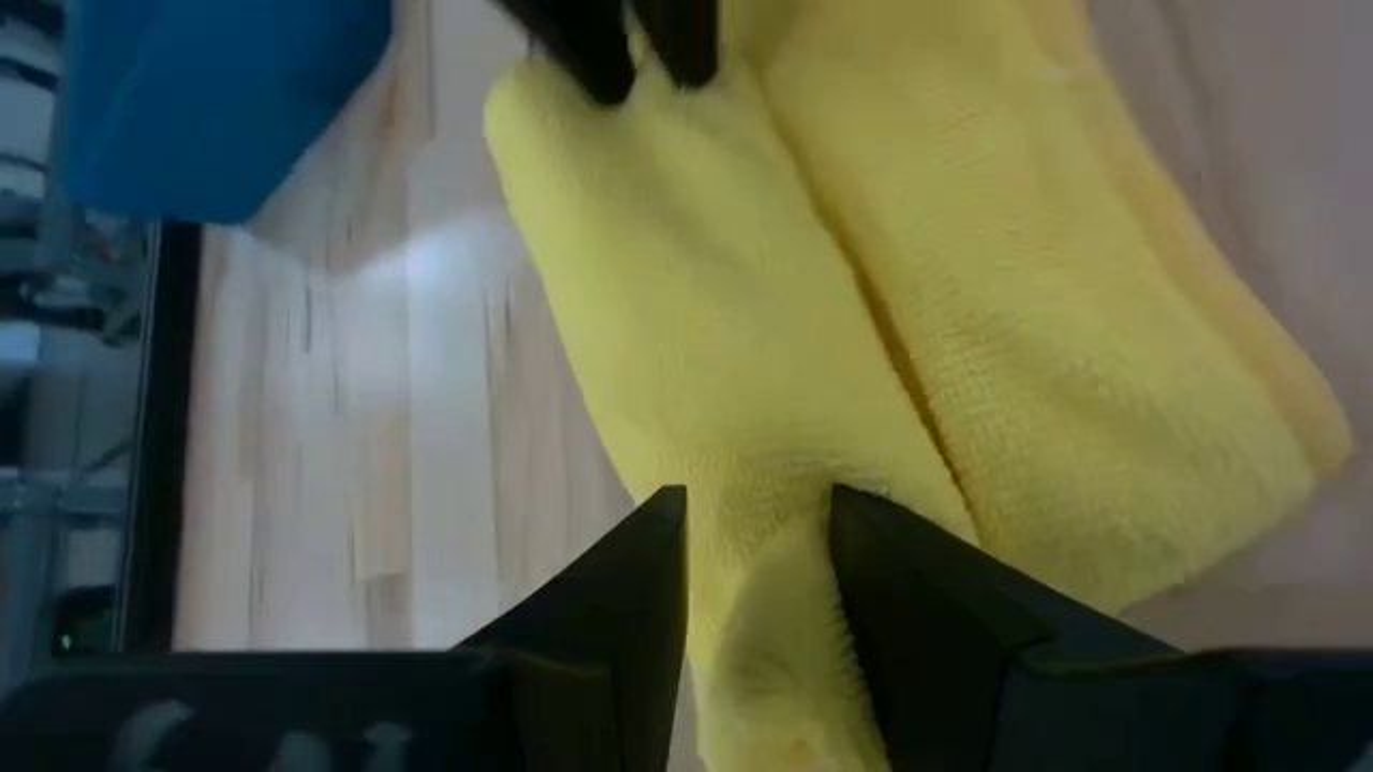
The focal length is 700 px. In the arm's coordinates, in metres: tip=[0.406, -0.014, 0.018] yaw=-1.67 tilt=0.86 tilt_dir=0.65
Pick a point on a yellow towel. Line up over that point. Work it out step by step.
Yellow towel: at (764, 612)
Spot straight below the gripper: (757, 514)
Offset right in the image ≈ 0.004 m
Offset up in the image ≈ -0.015 m
Image right, in the arm's axes = (cos(yaw), sin(yaw)) = (cos(-1.67), sin(-1.67)) = (-0.099, -0.995)
Image up, in the arm's axes = (-sin(yaw), cos(yaw)) = (0.995, -0.099)
Move = offset right · image right + offset up · image up = 0.004 · (-0.099, -0.995) + (-0.015) · (0.995, -0.099) = (-0.015, -0.002) m
New position = tip + move = (0.406, -0.014) + (-0.015, -0.002) = (0.391, -0.016) m
Distance to move = √((-0.015)² + (-0.002)²) = 0.015 m
Lined up to begin with (within 0.02 m)? 0.015 < 0.02, so yes
